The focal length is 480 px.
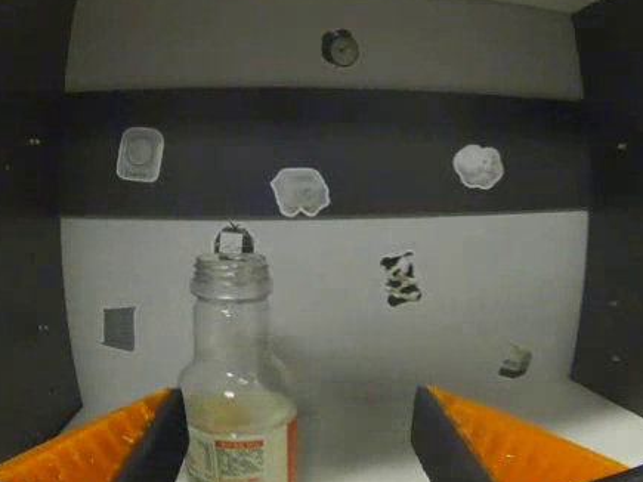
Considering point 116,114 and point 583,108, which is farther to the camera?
point 583,108

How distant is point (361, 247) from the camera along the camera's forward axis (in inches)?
15.03

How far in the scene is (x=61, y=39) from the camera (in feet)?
1.014

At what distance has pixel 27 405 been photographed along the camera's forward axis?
0.893ft

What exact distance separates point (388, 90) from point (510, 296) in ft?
0.775

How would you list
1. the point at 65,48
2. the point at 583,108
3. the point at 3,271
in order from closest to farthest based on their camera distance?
the point at 3,271 < the point at 65,48 < the point at 583,108

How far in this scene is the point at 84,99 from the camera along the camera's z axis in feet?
1.085

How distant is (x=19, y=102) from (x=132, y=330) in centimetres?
22.2

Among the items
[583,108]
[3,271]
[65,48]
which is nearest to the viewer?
[3,271]

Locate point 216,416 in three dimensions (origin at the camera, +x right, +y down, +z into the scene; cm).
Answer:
(-4.7, 9.3, 20.2)

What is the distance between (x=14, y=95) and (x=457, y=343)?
422 millimetres

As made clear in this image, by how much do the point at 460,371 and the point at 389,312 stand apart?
10.4cm

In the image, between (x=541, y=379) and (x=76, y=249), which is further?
(x=541, y=379)

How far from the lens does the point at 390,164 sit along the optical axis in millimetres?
375

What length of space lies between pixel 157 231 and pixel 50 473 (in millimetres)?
284

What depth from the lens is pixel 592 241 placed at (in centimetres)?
40.8

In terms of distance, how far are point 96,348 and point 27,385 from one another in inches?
3.51

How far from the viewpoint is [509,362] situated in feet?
1.388

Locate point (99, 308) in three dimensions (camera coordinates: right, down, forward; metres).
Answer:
(-0.182, 0.068, 0.359)

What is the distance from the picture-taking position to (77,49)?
32.5 centimetres

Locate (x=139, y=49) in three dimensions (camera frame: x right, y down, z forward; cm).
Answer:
(-14.7, -17.3, 33.3)

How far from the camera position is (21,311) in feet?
0.915
